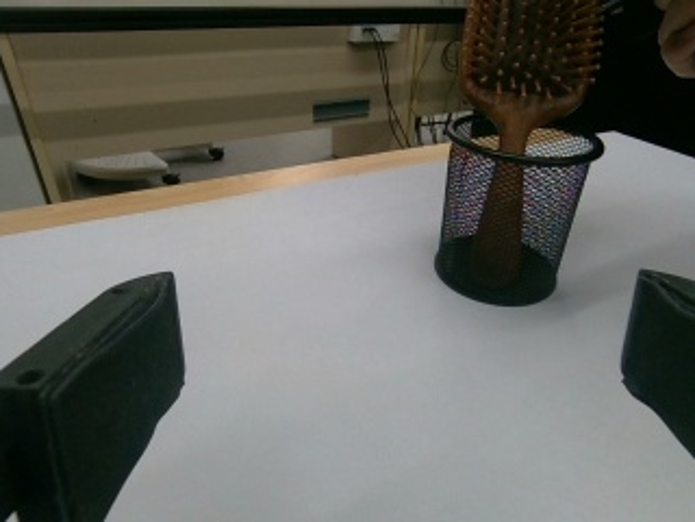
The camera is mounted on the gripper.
Please verify whether the lens is less than 20 centimetres from the cup. Answer: No
What's the distance to point 257,107 from the camera position in centimetres? Round it. Write numbers in words. Answer: One hundred forty-three centimetres
Estimate the true distance between point 511,492 and point 298,309. I need it in centimetres. Round it. Write numbers in words. Answer: Fifteen centimetres
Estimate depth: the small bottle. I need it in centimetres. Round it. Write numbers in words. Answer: No small bottle in view
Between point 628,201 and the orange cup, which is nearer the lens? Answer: No orange cup visible
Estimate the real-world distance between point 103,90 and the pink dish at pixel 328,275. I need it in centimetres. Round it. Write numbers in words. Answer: Not visible
